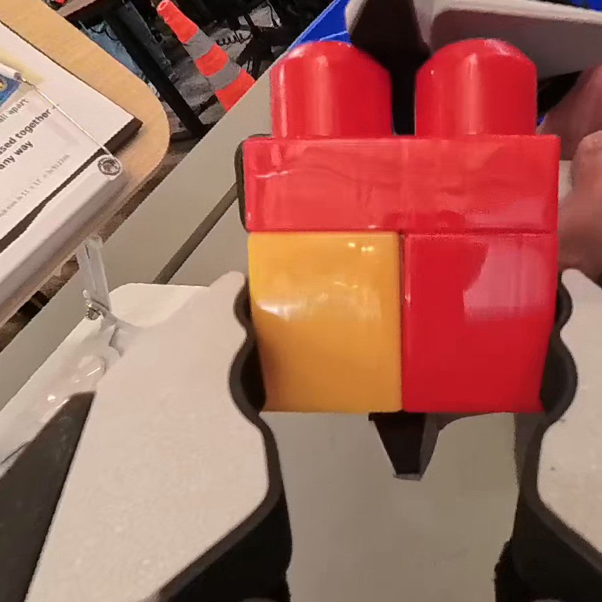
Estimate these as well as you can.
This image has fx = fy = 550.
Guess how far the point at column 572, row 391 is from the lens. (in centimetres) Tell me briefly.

Roughly 8.3 centimeters.

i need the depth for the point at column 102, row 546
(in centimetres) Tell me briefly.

7.1 centimeters.

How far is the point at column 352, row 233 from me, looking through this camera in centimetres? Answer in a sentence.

It's 11.4 centimeters away.

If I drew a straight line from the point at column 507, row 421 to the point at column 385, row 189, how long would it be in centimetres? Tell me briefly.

Somewhere around 17.3 centimeters.

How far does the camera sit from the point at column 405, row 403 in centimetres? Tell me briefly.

Somewhere near 11.4 centimeters.

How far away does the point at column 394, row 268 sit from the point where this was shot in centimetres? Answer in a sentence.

The depth is 11.3 centimeters.

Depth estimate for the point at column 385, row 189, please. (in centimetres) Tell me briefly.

Around 11.2 centimeters.

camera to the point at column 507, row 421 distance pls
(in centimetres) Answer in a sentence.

It's roughly 24.4 centimeters from the lens.

